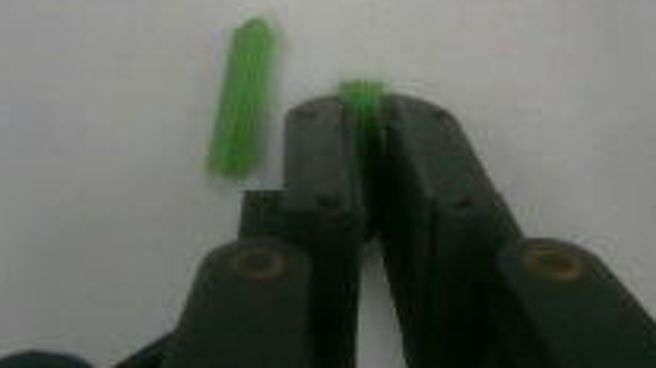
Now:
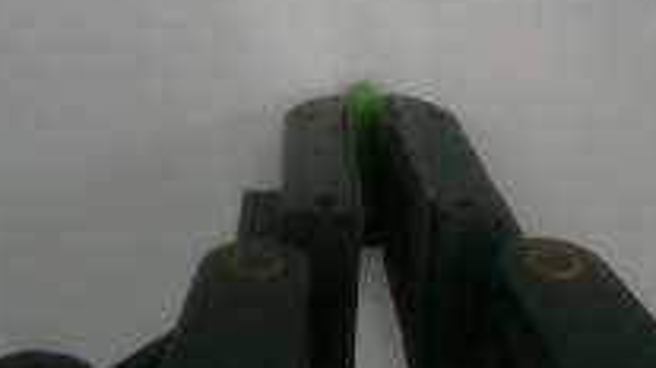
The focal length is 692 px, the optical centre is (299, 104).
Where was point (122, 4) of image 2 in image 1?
out of view
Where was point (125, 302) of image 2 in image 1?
[26, 252]
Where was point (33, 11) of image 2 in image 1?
out of view
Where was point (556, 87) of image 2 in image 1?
out of view
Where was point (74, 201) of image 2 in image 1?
out of view
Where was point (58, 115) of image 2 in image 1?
out of view
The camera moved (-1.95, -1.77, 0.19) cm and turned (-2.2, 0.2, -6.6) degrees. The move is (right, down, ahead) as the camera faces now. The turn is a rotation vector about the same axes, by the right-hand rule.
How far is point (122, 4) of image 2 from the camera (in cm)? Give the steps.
Match in image 1: out of view, so can't triangulate
Depth by eye ≈ 11.2 cm
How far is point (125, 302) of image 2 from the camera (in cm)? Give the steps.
Match in image 1: (26, 252)
Lens distortion: small
Corrected for the turn = (26, 252) rotated by (2.2, -0.2, 6.6) degrees = (11, 192)
Disparity in x = 11 - 125 = -114 px
Pixels from centre = 11 - 299 = -288 px
Depth = (focal length * move right - pixels from centre * move ahead) / disparity = (692 * (-1.95) - (-288) * 0.19) / (-114) = (-1349.4 - (-54.72)) / (-114) = -1294.68 / (-114) = 11.4 cm
